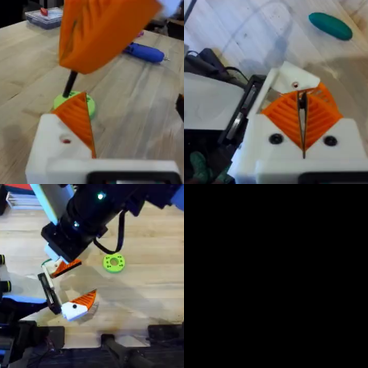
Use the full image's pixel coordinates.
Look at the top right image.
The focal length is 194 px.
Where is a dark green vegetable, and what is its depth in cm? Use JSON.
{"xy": [329, 25], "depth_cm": 36.6}
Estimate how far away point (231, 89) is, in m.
0.23
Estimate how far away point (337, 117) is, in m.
0.16
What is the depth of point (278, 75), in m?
0.25
